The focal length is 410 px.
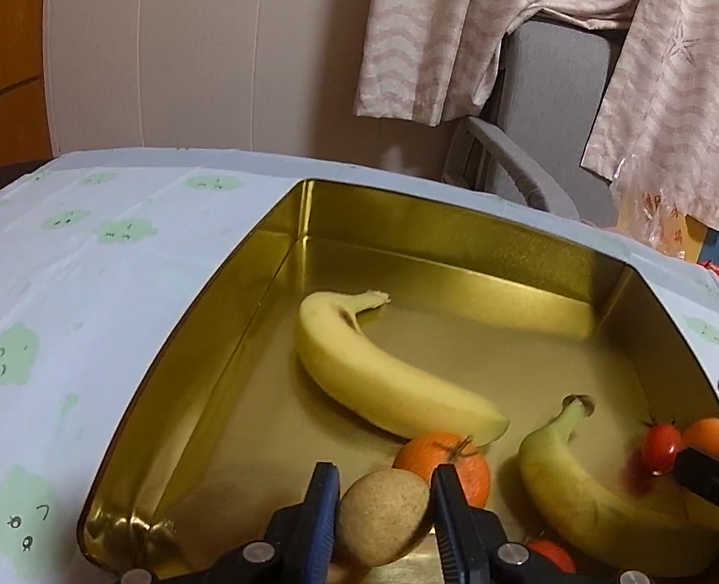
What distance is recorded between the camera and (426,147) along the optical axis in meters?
1.221

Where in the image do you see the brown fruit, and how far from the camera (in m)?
[383, 521], 0.092 m

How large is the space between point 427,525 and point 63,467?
6.70 inches

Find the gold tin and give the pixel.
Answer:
(266, 275)

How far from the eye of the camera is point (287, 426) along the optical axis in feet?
0.589

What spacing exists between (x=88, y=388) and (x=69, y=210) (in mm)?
290

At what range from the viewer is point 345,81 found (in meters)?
1.102

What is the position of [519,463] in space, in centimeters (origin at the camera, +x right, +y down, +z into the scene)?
(7.3, 7.6, 16.3)

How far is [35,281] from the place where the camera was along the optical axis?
260mm

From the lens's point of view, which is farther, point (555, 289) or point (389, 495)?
point (555, 289)

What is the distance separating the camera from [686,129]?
749 mm

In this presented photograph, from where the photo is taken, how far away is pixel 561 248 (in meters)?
0.293

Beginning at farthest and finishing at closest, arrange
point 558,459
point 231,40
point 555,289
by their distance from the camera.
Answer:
1. point 231,40
2. point 555,289
3. point 558,459

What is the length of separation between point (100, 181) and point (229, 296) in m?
0.379

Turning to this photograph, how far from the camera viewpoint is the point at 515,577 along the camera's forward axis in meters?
0.060

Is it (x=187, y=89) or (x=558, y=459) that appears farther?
(x=187, y=89)

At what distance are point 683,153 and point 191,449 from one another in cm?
118.1

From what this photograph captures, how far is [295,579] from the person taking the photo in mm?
65

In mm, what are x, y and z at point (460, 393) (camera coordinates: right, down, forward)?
(46, 45, 176)
